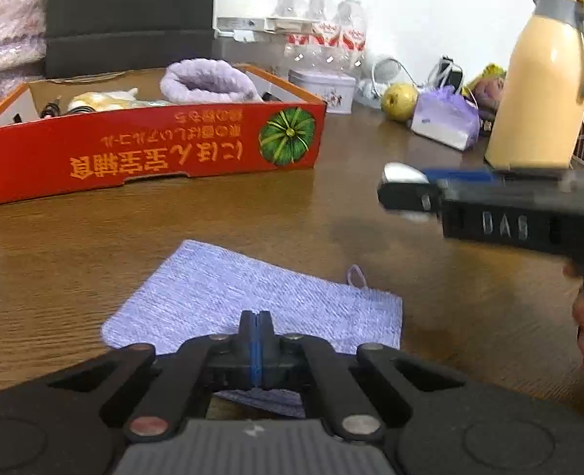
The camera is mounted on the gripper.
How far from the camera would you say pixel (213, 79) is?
About 32.6 centimeters from the camera.
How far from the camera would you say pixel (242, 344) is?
About 11.1 centimeters from the camera.
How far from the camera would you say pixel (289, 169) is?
About 36.2 centimeters from the camera.
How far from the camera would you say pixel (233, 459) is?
About 5.1 centimeters from the camera.
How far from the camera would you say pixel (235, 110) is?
About 29.9 centimeters from the camera.
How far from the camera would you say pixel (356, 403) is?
About 6.9 centimeters from the camera.
